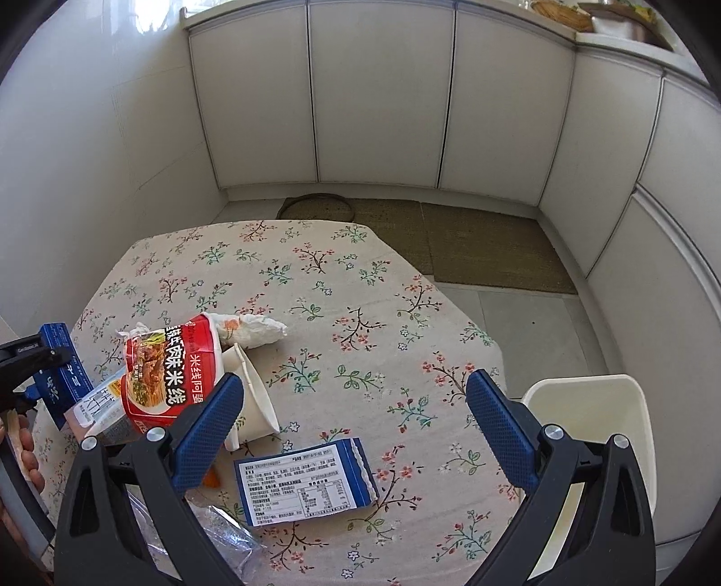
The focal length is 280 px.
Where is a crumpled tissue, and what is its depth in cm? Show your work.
Pixel: (253, 329)
Opposite edges: (244, 349), (245, 314)
Apparent size = √((245 - 244)² + (349 - 314)²) = 35 px
True size ≈ 3.3 cm
Depth = focal length × true size / apparent size = 280 × 3.3 / 35 = 26.4 cm
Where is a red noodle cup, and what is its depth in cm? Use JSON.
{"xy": [169, 377], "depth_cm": 16.0}
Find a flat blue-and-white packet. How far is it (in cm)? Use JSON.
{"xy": [307, 482], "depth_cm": 17.0}
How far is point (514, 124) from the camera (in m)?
0.626
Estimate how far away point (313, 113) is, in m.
0.697
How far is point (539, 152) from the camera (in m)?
0.670
